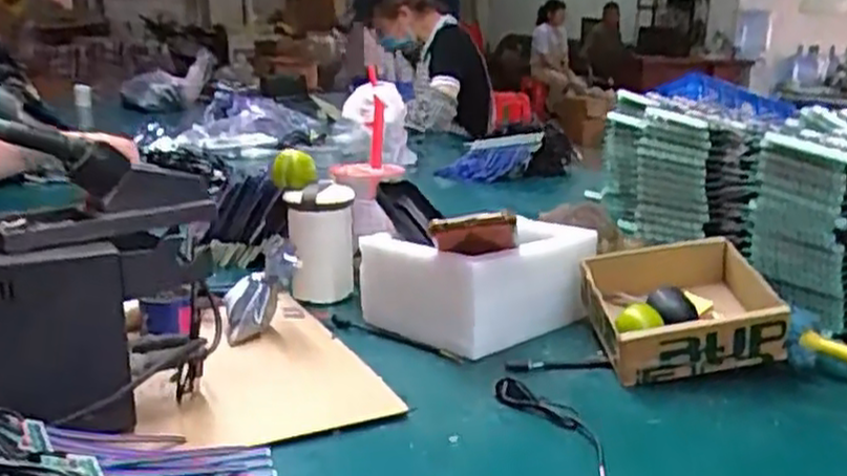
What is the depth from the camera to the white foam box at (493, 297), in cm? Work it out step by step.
Edges: (358, 281), (597, 253)
True size across the view ≈ 24.8 cm
Apparent size = √((597 - 358)² + (281 - 253)²) = 241 px
Focal length ≈ 790 px
Distance from the camera = focal length × true size / apparent size = 790 × 24.8 / 241 = 81.3 cm
